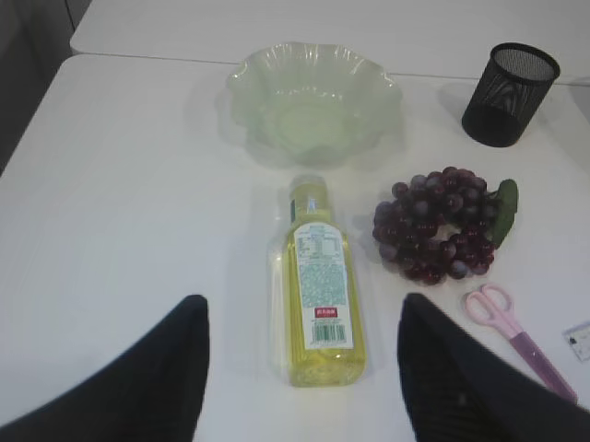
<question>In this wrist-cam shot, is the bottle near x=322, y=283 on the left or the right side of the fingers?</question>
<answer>right</answer>
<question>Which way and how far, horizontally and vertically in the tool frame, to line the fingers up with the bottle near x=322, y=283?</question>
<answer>right 0.018 m; down 0.120 m</answer>
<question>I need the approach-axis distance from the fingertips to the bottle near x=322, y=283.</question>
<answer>0.224 m</answer>
